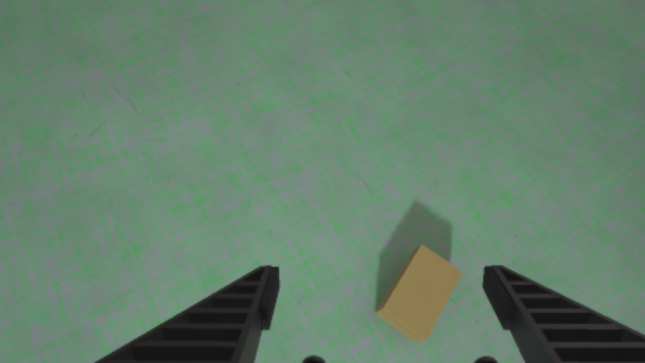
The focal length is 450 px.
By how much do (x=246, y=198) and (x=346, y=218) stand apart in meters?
0.071

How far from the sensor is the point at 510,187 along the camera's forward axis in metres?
0.338

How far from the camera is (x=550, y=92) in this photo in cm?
37.7

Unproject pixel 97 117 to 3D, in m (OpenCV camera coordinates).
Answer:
(-0.159, -0.045, 0.323)

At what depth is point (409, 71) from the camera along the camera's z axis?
36.9 centimetres

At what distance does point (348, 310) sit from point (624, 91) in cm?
31.4

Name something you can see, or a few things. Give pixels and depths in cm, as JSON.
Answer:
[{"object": "block", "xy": [419, 293], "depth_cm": 27.7}]

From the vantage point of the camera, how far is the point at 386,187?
32.7 cm

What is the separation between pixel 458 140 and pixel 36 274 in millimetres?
299

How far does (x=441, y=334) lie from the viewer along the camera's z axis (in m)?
0.292

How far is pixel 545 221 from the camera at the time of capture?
33.0cm

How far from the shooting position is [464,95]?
1.199ft

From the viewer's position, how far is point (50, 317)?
0.273m

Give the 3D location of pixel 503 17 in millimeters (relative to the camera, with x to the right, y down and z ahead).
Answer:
(169, -152, 404)

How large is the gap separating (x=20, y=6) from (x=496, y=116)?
38.6 cm
